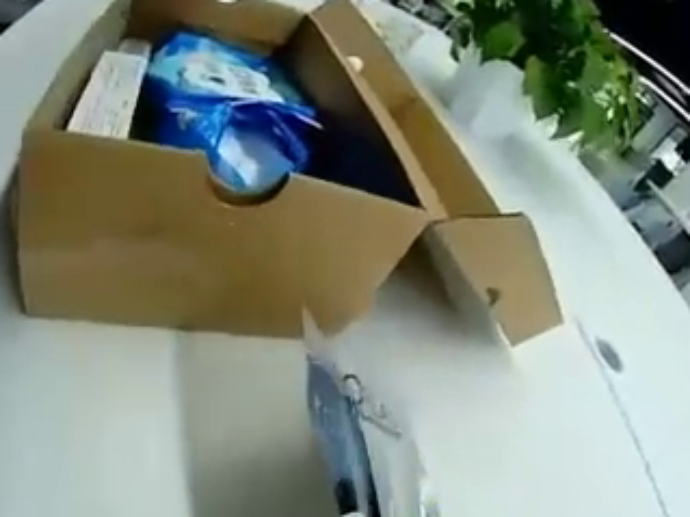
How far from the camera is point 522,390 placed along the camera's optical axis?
0.926ft

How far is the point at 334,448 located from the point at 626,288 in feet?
1.991

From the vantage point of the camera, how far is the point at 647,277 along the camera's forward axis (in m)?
0.700

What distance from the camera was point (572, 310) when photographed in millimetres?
413

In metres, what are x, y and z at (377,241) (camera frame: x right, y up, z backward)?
(0.013, 0.007, -0.185)

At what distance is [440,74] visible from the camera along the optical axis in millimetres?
897

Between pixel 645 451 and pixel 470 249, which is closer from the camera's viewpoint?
pixel 470 249

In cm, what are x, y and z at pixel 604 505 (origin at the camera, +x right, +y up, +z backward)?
(17.8, -16.1, -24.1)

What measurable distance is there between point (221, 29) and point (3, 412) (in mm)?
346

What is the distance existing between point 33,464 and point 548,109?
694mm

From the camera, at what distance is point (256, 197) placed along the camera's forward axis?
0.156 m

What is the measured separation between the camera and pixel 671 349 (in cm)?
52.9

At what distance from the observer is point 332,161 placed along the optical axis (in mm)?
257

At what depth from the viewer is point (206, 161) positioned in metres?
0.138

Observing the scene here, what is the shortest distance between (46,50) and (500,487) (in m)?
0.482

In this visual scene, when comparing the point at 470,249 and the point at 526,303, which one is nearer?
the point at 470,249

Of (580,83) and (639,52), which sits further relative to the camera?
(639,52)

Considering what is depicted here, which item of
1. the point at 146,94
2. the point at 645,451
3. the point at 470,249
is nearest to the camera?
the point at 470,249

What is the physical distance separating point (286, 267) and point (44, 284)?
0.324 ft

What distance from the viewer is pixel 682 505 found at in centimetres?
28.7

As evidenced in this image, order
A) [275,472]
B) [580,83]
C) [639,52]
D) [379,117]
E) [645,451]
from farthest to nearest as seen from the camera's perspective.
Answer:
[639,52] → [580,83] → [645,451] → [379,117] → [275,472]

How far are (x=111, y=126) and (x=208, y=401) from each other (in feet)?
0.406

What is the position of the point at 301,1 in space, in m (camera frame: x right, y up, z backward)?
(-0.092, 0.552, -0.861)
